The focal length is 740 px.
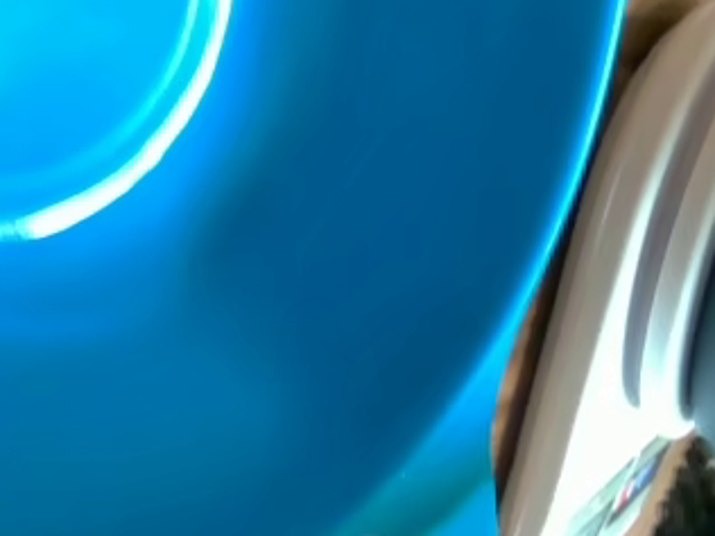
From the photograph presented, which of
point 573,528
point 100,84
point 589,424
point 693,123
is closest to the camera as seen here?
point 100,84

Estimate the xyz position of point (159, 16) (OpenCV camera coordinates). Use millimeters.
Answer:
(-24, -31, 90)

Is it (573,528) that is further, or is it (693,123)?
(573,528)

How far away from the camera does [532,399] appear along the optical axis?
215mm

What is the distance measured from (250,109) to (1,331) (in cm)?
4.2

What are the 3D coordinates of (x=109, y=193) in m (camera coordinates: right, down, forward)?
(-0.030, -0.009, 0.093)

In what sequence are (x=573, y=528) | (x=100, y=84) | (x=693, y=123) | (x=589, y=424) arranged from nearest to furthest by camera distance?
(x=100, y=84) < (x=693, y=123) < (x=589, y=424) < (x=573, y=528)

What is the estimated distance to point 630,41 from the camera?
20.3cm

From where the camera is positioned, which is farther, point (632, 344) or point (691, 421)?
point (691, 421)

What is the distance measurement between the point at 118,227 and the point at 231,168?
0.056ft

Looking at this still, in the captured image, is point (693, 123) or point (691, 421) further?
point (691, 421)

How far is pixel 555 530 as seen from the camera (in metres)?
0.22

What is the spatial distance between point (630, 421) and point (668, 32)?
122 mm

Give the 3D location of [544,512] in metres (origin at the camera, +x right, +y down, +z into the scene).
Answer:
(0.054, 0.070, 0.211)

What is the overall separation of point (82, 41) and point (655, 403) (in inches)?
7.51

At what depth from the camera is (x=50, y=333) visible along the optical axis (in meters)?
0.09

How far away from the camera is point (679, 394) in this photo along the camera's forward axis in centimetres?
21.4

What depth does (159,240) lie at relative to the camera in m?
0.10

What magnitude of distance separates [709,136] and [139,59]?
6.04 inches

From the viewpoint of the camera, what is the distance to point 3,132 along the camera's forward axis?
0.08 metres

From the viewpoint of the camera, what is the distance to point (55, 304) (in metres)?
0.09

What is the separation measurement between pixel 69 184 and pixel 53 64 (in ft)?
0.05

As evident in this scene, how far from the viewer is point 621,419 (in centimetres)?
22.6
